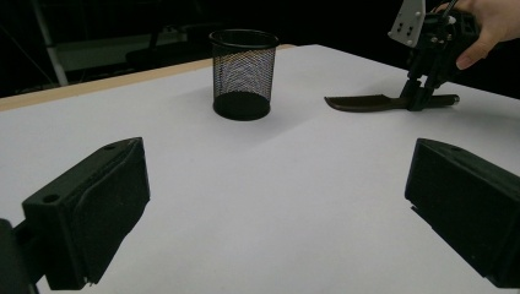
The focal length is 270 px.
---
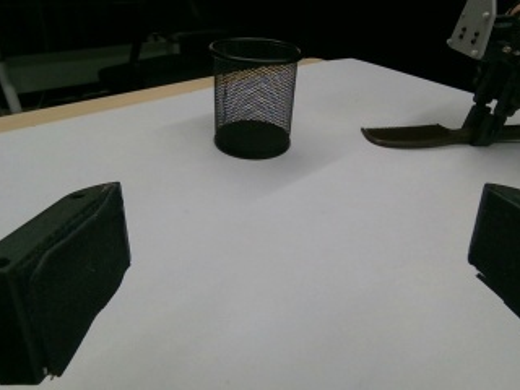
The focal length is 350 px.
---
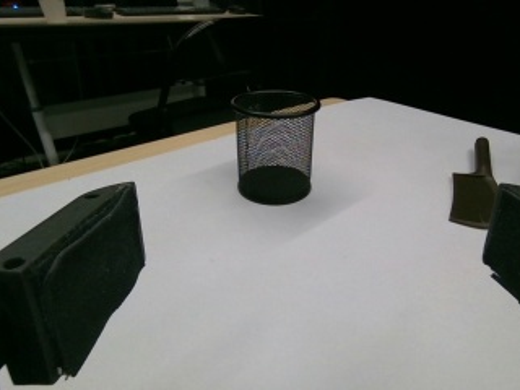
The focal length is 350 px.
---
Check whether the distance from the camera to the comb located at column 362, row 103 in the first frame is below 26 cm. No.
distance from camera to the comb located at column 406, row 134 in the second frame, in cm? That's 41.6 cm.
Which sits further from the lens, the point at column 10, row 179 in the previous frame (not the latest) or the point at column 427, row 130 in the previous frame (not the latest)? the point at column 427, row 130 in the previous frame (not the latest)
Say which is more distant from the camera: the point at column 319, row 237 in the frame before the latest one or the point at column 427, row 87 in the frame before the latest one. My answer is the point at column 427, row 87 in the frame before the latest one.
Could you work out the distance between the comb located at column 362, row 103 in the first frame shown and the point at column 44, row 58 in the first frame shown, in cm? That's roughly 184.9 cm.
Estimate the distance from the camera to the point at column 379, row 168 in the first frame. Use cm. It's about 29.7 cm away.
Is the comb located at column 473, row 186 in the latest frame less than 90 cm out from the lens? Yes.
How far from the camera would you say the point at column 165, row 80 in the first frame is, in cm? It's 45.7 cm away.
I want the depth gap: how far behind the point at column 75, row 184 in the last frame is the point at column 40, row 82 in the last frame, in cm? by 124.7 cm
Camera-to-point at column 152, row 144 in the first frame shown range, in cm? Close to 30.3 cm.
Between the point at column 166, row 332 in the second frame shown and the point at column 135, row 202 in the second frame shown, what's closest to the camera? The point at column 166, row 332 in the second frame shown, by the look of it.
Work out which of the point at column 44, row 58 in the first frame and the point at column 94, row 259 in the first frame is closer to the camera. It's the point at column 94, row 259 in the first frame.
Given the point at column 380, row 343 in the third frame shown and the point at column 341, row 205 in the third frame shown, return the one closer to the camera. It's the point at column 380, row 343 in the third frame shown.
